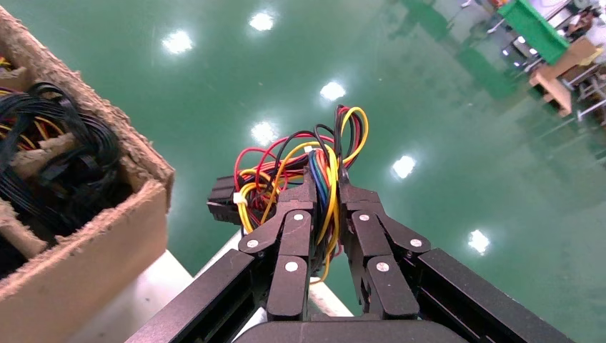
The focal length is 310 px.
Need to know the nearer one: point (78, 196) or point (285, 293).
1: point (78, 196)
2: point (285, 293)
2
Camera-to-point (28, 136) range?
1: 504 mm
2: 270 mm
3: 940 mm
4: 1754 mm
2
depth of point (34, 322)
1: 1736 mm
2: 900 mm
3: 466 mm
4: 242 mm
4
